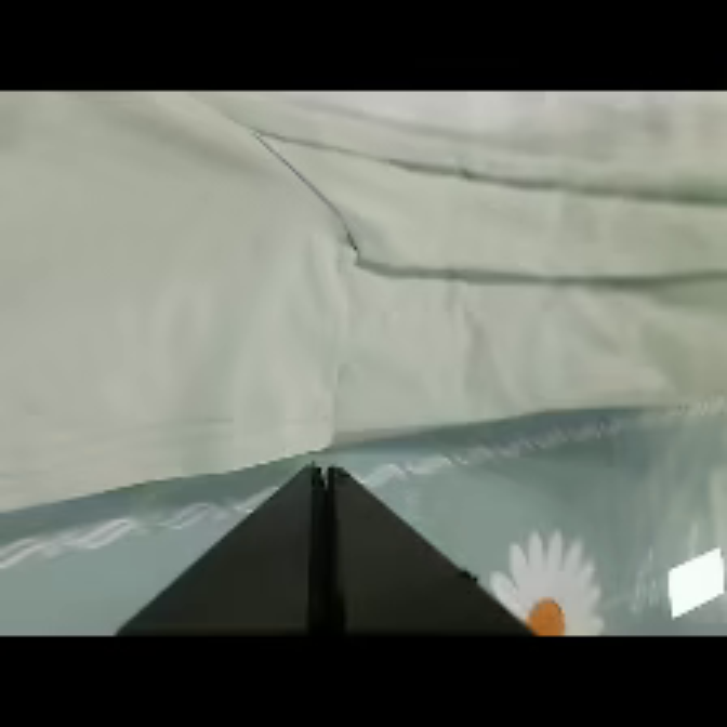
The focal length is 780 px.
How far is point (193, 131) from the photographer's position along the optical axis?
325 mm

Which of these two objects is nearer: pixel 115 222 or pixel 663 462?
pixel 115 222

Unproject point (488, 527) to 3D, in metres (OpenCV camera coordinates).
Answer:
(0.081, 0.082, 0.422)

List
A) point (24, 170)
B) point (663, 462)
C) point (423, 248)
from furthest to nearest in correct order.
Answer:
point (663, 462)
point (423, 248)
point (24, 170)

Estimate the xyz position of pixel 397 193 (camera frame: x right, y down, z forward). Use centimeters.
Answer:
(3.0, -9.2, 39.4)

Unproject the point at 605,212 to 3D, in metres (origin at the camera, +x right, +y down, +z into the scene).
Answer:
(0.173, -0.106, 0.506)

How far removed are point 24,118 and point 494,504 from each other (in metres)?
0.29

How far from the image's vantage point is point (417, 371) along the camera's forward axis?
1.299ft

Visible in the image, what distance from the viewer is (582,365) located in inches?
19.02

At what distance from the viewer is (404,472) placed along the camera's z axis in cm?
38.7

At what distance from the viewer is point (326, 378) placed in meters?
0.36

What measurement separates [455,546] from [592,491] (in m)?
0.12

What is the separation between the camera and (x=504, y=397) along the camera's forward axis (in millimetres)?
436

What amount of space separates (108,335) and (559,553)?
0.973 ft

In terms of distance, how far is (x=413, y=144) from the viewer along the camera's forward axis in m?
0.40

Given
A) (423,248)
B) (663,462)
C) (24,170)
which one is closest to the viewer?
(24,170)

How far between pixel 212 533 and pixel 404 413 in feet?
0.39

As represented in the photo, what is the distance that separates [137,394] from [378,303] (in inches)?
5.21

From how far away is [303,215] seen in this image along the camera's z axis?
357 millimetres

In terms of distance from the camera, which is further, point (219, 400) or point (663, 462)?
point (663, 462)

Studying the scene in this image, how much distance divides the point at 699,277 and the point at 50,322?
477mm

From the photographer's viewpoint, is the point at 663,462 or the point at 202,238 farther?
the point at 663,462

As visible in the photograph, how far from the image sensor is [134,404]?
0.990 feet
